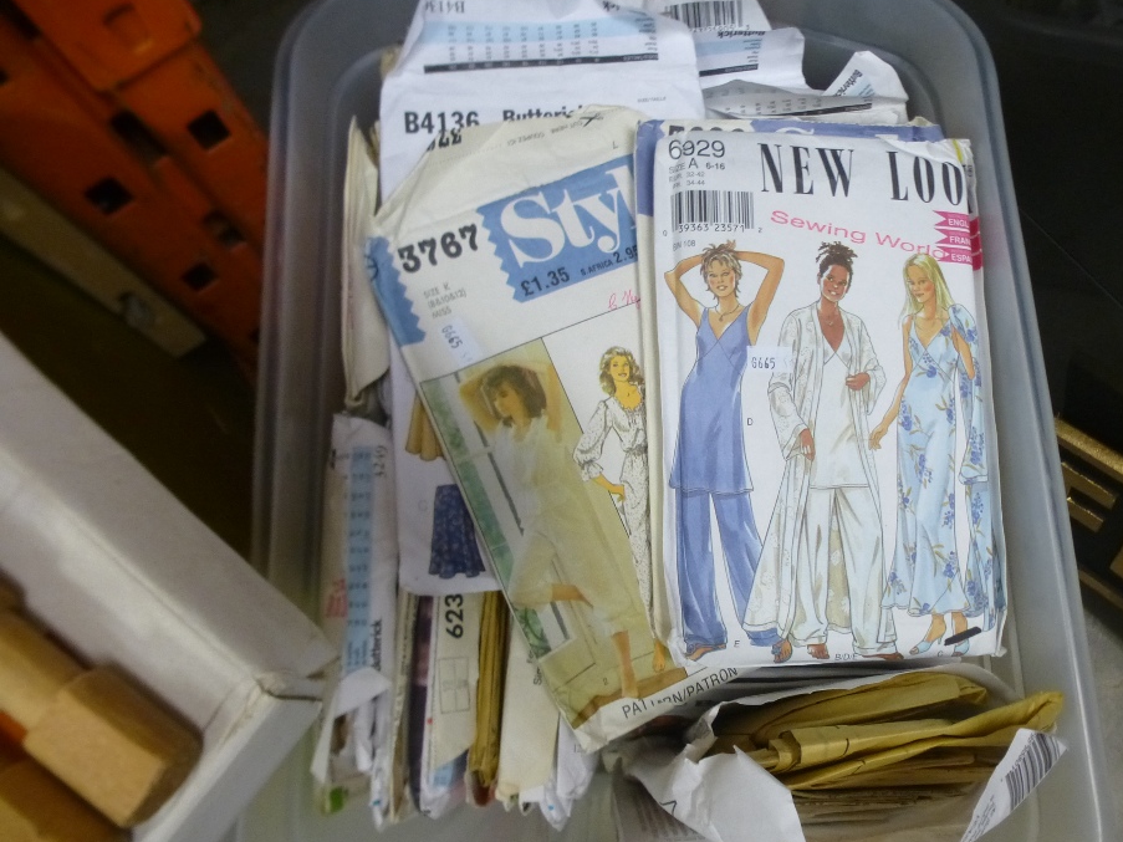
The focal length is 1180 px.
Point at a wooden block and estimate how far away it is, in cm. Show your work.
Pixel: (113, 745)
Opposite edges: (47, 708), (180, 784)
Apparent span = √((180 − 47)² + (784 − 708)²) = 153 px
Physical span ≈ 7.0 cm
Depth = focal length × physical span / apparent span = 1180 × 7.0 / 153 = 54.0 cm
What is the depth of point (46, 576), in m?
0.573
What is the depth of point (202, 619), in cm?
57.1
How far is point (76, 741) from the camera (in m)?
0.532
